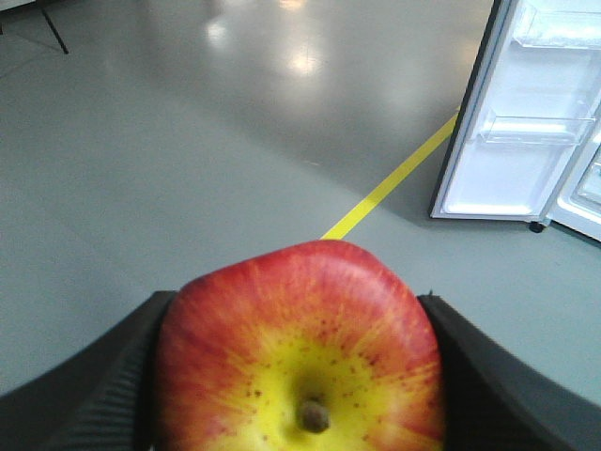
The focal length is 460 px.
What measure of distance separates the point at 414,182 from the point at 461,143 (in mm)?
448

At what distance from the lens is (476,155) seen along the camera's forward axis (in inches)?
54.41

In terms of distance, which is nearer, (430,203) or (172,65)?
(430,203)

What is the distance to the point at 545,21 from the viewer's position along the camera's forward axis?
1067 millimetres

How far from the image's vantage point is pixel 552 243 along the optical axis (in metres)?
1.57

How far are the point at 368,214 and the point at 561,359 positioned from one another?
71.3 centimetres

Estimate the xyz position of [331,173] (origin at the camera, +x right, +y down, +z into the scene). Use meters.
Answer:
(0.130, -0.145, 1.812)

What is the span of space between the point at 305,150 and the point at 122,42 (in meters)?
1.40

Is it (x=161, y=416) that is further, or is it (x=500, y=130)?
(x=500, y=130)

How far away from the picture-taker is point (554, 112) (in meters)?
1.29

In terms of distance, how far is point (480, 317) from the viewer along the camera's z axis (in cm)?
133.9

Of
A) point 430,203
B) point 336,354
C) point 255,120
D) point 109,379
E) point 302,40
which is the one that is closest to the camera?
point 109,379

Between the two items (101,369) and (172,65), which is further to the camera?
(172,65)

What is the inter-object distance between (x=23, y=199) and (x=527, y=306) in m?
1.69

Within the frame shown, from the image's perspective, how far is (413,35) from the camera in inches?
112.49

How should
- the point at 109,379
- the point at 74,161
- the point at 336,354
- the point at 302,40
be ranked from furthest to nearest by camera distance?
1. the point at 302,40
2. the point at 74,161
3. the point at 336,354
4. the point at 109,379

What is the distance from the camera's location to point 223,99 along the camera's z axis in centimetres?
220.6

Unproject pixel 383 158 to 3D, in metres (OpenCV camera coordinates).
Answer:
(0.348, -0.214, 1.901)

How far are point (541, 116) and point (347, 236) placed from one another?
0.67 metres

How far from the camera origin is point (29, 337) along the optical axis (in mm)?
1248

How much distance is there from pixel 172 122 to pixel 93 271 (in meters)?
0.84

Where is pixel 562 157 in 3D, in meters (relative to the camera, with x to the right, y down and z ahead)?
(0.783, -0.157, 1.382)

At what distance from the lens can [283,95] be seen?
2257 millimetres
